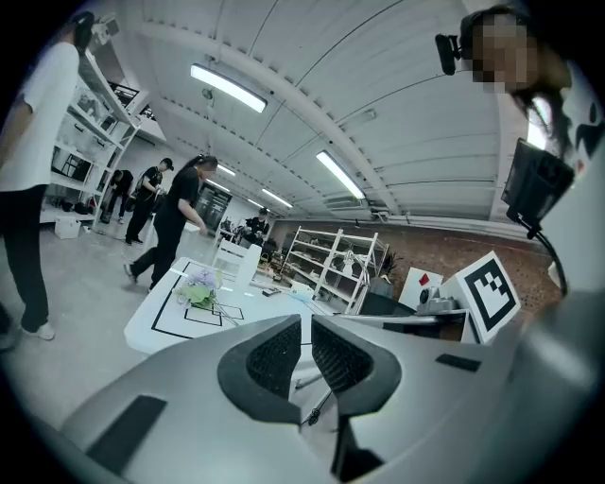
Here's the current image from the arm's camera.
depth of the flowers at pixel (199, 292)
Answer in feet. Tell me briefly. The flowers at pixel (199, 292) sits 1.0 feet from the camera.
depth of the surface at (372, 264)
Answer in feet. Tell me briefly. The surface at (372, 264) sits 8.8 feet from the camera.
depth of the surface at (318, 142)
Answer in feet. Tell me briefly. The surface at (318, 142) sits 7.1 feet from the camera.
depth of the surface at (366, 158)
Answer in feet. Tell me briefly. The surface at (366, 158) sits 6.8 feet from the camera.
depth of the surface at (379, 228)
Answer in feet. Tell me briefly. The surface at (379, 228) sits 10.7 feet from the camera.
